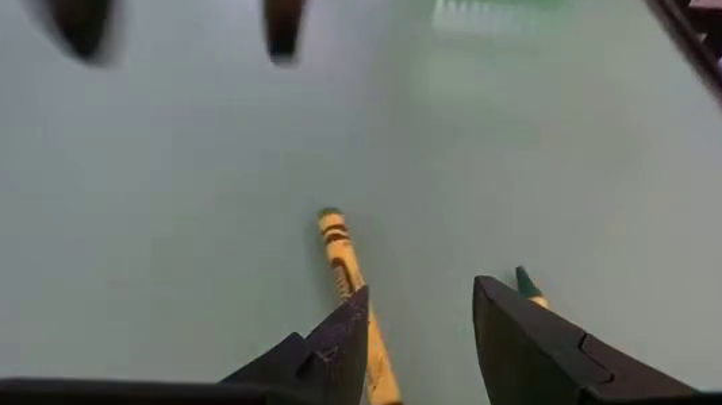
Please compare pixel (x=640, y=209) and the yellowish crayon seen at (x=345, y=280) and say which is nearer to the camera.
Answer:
the yellowish crayon seen at (x=345, y=280)
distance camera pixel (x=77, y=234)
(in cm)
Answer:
15.2 cm
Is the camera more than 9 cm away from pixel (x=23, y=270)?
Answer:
yes
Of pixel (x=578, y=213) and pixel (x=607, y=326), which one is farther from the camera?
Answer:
pixel (x=578, y=213)
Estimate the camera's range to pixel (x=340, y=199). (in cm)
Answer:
17.0 cm
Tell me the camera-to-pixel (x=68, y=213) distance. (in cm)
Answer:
15.7 cm
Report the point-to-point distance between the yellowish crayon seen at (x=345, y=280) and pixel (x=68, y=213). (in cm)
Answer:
10.2 cm
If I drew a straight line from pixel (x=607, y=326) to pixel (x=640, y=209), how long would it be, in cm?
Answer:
6.0 cm
